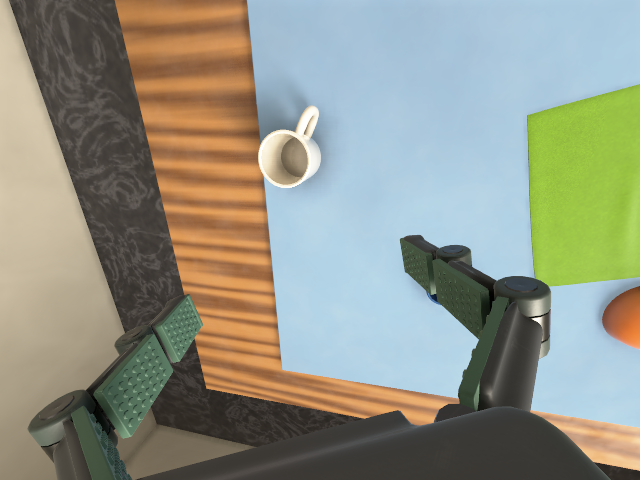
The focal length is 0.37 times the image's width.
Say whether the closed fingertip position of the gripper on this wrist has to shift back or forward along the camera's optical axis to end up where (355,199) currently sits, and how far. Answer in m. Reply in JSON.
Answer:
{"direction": "forward", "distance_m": 0.215}

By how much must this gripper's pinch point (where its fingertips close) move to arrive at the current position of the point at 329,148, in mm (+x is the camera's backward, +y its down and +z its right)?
(-198, -158, 27)

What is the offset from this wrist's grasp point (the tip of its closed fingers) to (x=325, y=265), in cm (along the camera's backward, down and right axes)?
(-26.4, 1.5, 2.3)

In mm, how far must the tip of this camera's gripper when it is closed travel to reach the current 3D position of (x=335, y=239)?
249

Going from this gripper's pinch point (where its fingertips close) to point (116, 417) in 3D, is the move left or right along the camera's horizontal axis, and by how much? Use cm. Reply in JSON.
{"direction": "left", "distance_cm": 6.4}

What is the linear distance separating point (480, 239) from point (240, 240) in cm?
38.6

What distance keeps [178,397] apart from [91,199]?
151.5 centimetres

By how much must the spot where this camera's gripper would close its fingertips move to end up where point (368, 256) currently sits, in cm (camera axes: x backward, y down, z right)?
(-24.2, -0.1, 9.1)

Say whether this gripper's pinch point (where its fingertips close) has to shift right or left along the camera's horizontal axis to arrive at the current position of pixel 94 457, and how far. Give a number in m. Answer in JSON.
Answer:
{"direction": "left", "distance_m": 0.047}

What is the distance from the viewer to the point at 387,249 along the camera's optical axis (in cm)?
39.9

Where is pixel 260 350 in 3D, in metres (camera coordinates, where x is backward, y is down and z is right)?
(-0.547, 0.236, -0.127)

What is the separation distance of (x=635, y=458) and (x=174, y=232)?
0.921 metres

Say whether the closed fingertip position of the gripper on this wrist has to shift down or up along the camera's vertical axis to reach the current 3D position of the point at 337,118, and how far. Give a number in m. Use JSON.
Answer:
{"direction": "up", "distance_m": 0.194}

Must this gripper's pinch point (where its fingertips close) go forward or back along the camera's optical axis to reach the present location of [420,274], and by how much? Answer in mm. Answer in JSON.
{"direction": "back", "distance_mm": 24}

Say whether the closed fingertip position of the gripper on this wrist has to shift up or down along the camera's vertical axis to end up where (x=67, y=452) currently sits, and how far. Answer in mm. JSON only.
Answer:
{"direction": "down", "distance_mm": 37}

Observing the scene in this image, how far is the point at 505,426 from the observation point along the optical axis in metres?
0.036

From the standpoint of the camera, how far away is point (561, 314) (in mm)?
378

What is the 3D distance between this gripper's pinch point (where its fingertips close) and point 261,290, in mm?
346

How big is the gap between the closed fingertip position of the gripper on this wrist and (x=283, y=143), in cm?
26.0

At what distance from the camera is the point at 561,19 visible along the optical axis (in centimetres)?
27.2
